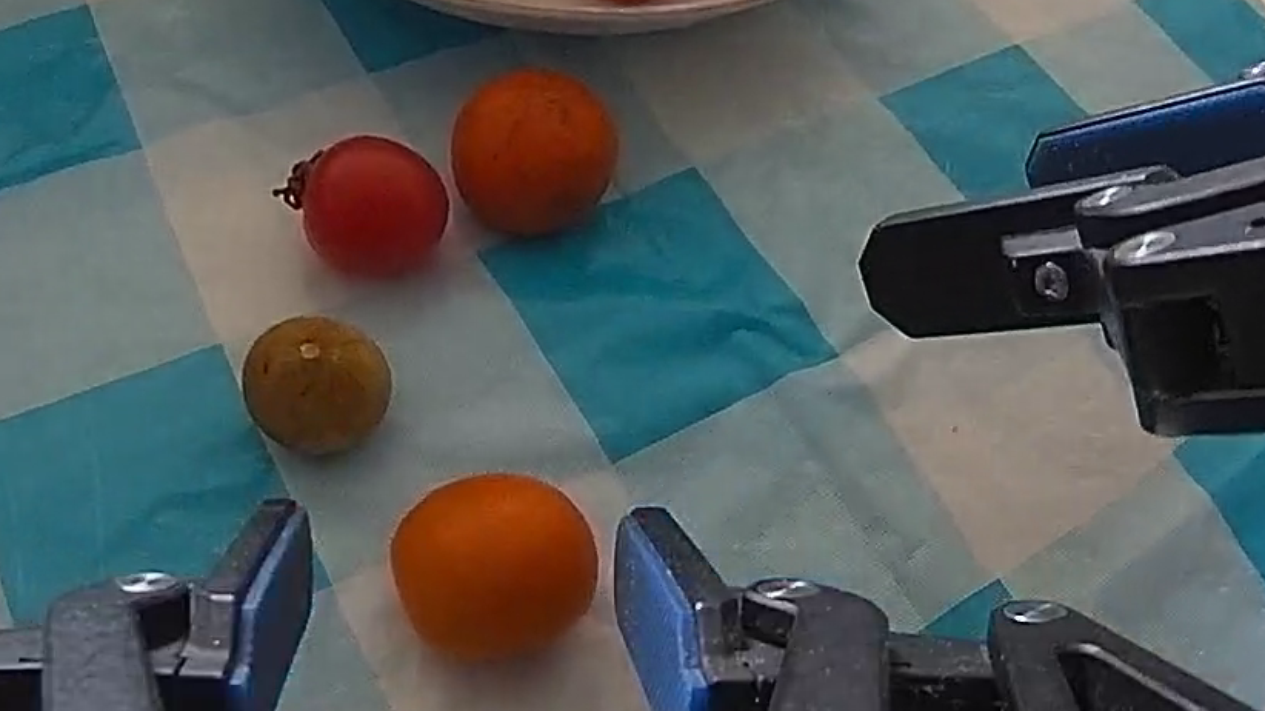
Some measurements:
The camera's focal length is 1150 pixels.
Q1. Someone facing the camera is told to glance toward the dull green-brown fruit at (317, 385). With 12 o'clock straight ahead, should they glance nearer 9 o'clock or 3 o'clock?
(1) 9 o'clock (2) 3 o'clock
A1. (2)

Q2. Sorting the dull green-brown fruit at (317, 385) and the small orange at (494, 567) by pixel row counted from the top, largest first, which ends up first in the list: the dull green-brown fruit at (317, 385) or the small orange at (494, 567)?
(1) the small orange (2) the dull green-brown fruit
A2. (1)

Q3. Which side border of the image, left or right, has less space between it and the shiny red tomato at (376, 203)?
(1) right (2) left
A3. (2)

